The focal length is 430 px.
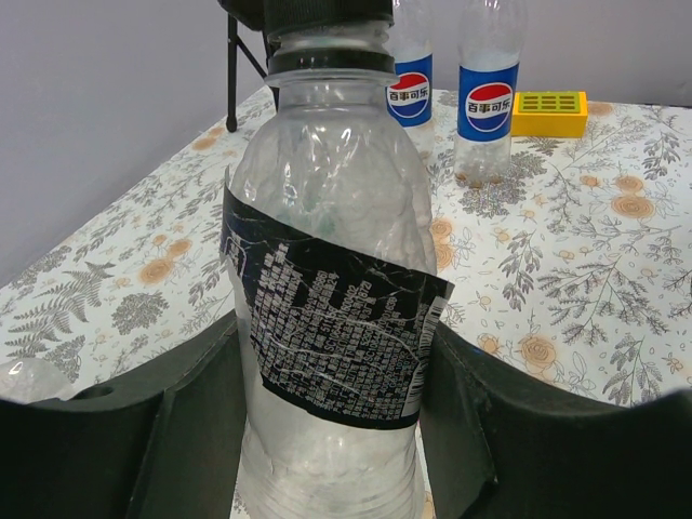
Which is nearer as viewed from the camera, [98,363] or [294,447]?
[294,447]

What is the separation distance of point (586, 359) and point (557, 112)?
346 mm

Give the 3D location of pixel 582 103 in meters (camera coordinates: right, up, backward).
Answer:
(0.316, 0.207, -0.542)

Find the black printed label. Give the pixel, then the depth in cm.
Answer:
(337, 322), 9.3 cm

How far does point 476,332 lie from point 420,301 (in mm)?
297

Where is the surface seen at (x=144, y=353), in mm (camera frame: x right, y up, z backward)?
(-188, -87, -411)

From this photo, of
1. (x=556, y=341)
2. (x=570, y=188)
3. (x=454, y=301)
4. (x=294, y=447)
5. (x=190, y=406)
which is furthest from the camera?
(x=570, y=188)

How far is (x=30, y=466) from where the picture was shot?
0.044 meters

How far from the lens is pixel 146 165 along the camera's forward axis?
0.678 metres

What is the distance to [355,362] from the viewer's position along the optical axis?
0.096 metres

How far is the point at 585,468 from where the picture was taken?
48 mm

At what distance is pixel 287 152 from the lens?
0.302ft

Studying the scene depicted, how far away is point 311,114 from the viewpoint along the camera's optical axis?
0.303ft

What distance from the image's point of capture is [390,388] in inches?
3.97

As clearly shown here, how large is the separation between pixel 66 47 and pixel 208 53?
248mm

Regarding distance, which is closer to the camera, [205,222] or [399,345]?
[399,345]

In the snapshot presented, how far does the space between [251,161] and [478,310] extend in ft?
1.082

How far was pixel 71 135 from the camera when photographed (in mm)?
567
